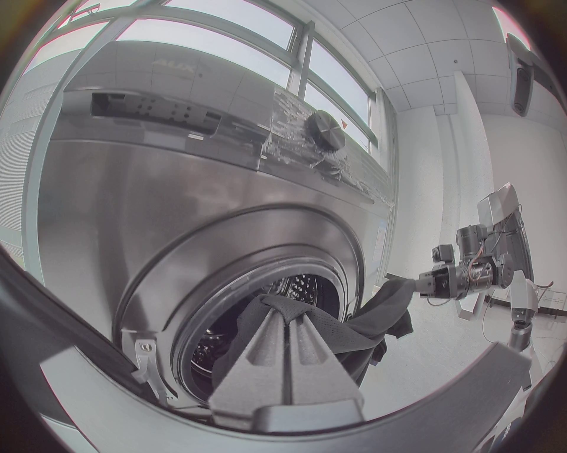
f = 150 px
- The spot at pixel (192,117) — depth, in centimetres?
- roughly 9.8 cm
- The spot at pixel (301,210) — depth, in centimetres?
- roughly 19.0 cm
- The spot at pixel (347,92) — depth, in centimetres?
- roughly 141.9 cm
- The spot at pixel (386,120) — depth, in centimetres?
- roughly 158.6 cm
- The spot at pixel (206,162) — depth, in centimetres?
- roughly 11.2 cm
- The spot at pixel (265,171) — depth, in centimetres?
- roughly 14.4 cm
